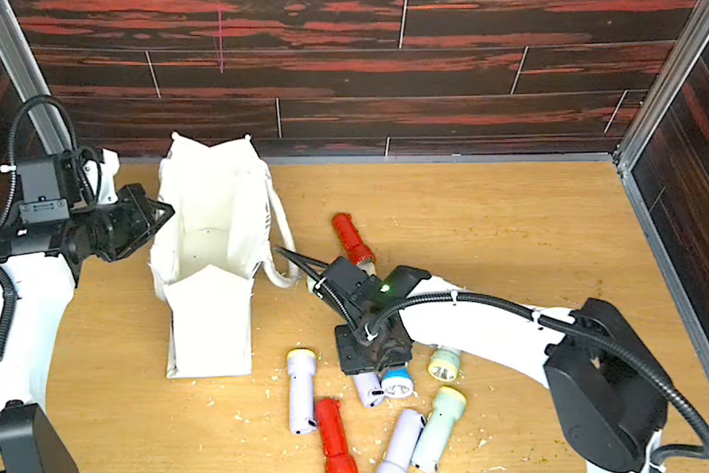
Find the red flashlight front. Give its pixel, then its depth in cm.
(341, 469), 80.9 cm
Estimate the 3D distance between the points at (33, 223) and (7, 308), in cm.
15.6
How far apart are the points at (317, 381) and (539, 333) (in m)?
0.46
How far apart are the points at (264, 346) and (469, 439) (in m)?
0.35
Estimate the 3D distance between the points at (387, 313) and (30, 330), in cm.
34.6
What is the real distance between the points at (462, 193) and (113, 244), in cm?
71.1
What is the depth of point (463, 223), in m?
1.11
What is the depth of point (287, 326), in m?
0.98
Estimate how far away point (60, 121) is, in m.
1.17
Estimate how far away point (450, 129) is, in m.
1.20
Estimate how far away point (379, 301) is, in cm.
65.1
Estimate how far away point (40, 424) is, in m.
0.43
